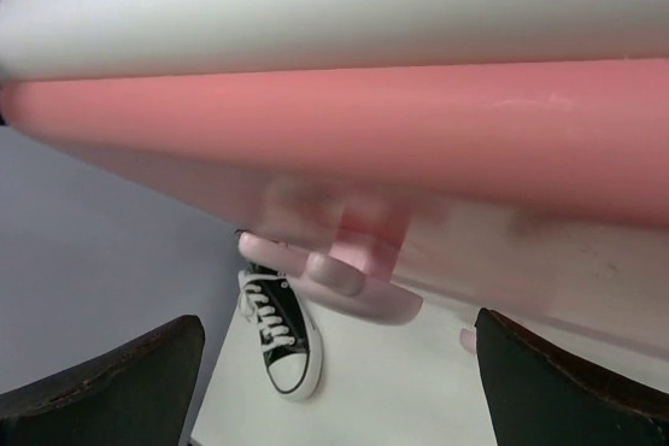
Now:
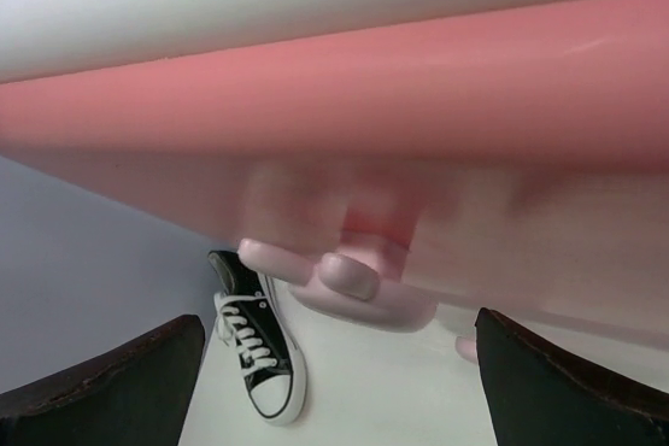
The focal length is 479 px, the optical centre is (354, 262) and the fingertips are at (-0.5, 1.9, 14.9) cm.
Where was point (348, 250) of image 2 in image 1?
[341, 247]
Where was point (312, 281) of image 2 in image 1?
[304, 275]
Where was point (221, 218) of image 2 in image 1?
[239, 209]
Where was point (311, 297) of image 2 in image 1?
[303, 288]
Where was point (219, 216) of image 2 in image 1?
[237, 207]
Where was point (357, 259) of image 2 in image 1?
[342, 259]
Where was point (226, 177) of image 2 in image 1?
[238, 179]
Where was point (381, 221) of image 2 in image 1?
[373, 223]
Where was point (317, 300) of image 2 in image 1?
[309, 292]
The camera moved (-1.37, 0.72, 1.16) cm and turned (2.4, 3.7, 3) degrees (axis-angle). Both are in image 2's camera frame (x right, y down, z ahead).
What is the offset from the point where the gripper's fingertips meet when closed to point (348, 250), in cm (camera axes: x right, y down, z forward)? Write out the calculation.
In image 1: (341, 247)
Lens distortion: small
With the camera's turn undone = (341, 247) rotated by (-2.4, -3.7, -3) degrees = (310, 269)
Shift in x = 310 - 348 = -38 px
Pixels from centre = 310 - 354 = -44 px
Depth = (focal length * move right - pixels from centre * move ahead) / shift = (479 * (-1.37) - (-44) * 1.16) / (-38) = (-656.23 - (-51.04)) / (-38) = -605.19 / (-38) = 15.9 cm
Right of the camera = (x - centre x) * depth / focal length = (348 - 354) * 15.9 / 479 = -0.2 cm
Down from the camera = (y - centre y) * depth / focal length = (250 - 262) * 15.9 / 479 = -0.4 cm
From the fingertips = (right, down, depth) - fingertips = (-0.2, -0.4, 15.9) - (-0.5, 1.9, 14.9) = (0.3, -2.3, 1.0) cm
Between the fingers? no
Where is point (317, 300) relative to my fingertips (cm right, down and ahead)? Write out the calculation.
In image 1: (309, 292)
Lens distortion: small
With the camera's turn undone = (309, 292) rotated by (-2.4, -3.7, -3) degrees = (280, 316)
Shift in x = 280 - 317 = -37 px
Pixels from centre = 280 - 354 = -74 px
Depth = (focal length * move right - pixels from centre * move ahead) / shift = (479 * (-1.37) - (-74) * 1.16) / (-37) = (-656.23 - (-85.84)) / (-37) = -570.39 / (-37) = 15.4 cm
Right of the camera = (x - centre x) * depth / focal length = (317 - 354) * 15.4 / 479 = -1.2 cm
Down from the camera = (y - centre y) * depth / focal length = (300 - 262) * 15.4 / 479 = 1.2 cm
From the fingertips = (right, down, depth) - fingertips = (-1.2, 1.2, 15.4) - (-0.5, 1.9, 14.9) = (-0.7, -0.7, 0.5) cm
Between the fingers? maybe
